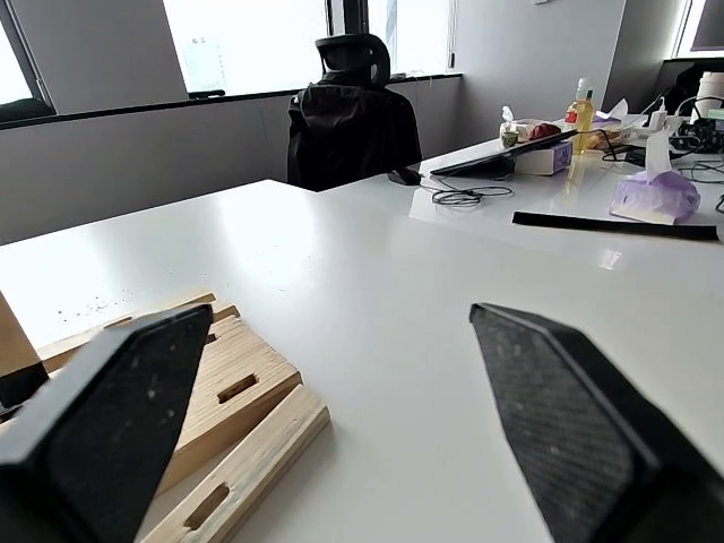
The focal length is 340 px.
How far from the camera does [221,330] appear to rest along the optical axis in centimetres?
37.9

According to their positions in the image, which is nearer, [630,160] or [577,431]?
[577,431]

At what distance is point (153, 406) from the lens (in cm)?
7.2

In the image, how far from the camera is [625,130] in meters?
1.04

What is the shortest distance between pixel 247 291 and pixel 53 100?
1.27m

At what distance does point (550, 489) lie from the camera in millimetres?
67

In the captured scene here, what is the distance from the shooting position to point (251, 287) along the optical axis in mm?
496

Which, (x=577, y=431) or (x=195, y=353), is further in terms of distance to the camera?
(x=195, y=353)

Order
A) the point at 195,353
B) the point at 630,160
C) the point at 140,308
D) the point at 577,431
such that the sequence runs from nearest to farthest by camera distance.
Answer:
the point at 577,431
the point at 195,353
the point at 140,308
the point at 630,160

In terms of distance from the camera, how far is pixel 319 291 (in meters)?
0.47

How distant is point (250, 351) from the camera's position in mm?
343

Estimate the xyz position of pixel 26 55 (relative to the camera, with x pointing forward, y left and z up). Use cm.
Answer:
(109.6, 107.3, 78.5)

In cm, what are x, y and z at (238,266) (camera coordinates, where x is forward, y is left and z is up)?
(55.8, 18.3, 4.3)

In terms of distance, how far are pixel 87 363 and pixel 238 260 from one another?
541 millimetres

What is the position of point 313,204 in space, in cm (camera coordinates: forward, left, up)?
(82.0, 8.9, 21.2)

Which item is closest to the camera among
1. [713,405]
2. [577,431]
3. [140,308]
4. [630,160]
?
[577,431]

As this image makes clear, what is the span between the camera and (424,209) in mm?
736

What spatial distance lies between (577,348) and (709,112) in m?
1.52

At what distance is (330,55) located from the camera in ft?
3.52

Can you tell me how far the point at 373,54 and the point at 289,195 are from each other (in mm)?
510

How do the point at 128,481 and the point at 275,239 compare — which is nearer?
the point at 128,481

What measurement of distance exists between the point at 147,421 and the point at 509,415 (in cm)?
8.0

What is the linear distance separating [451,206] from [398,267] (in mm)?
303
